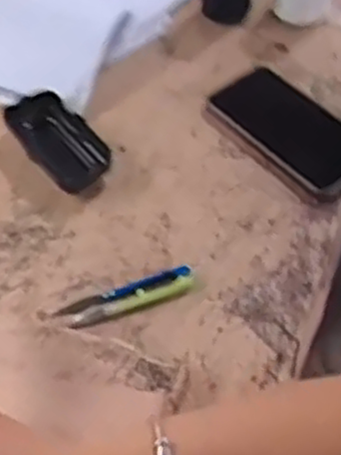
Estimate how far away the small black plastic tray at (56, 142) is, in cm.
65.8
